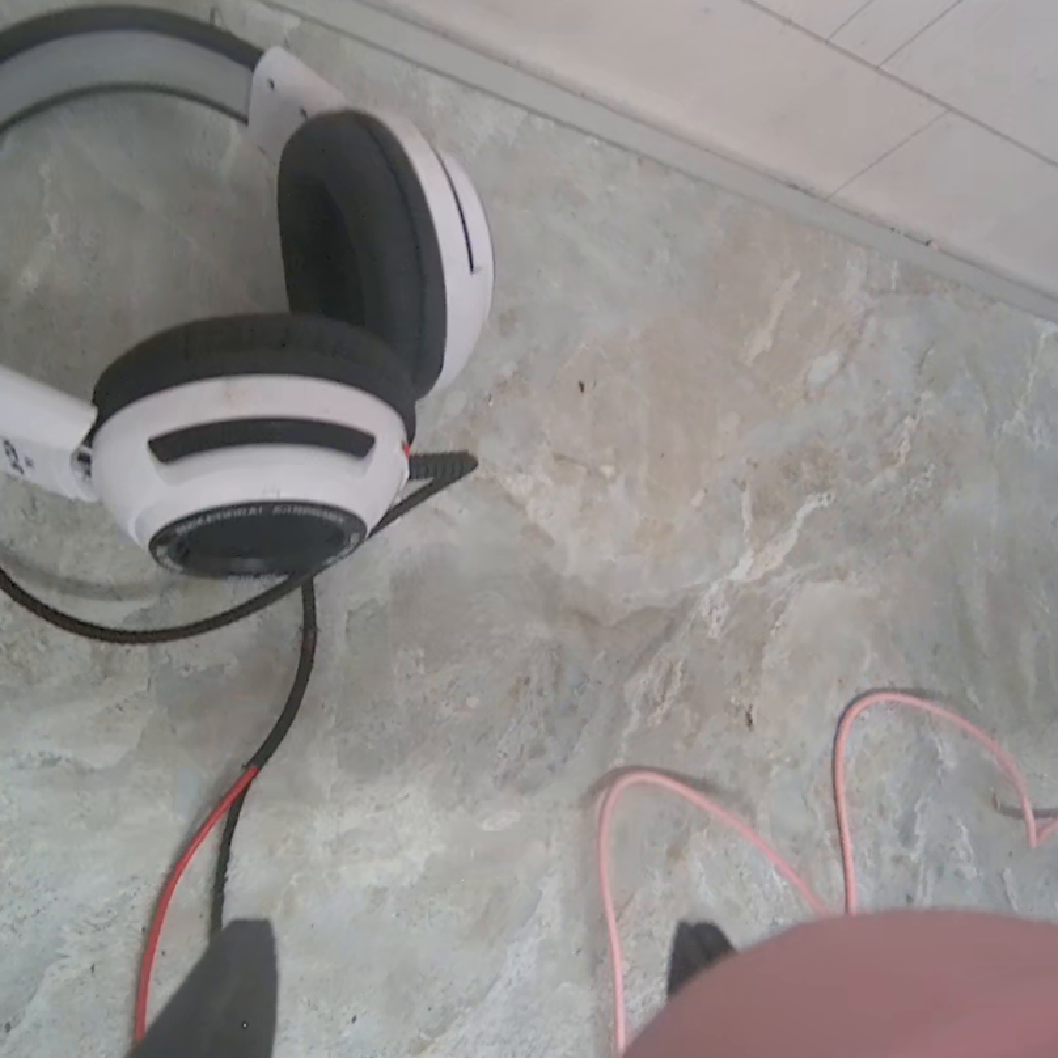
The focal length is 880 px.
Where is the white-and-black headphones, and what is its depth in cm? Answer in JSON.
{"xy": [238, 435], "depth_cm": 24.5}
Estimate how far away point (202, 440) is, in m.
0.244
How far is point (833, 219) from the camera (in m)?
0.540
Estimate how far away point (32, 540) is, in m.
0.298
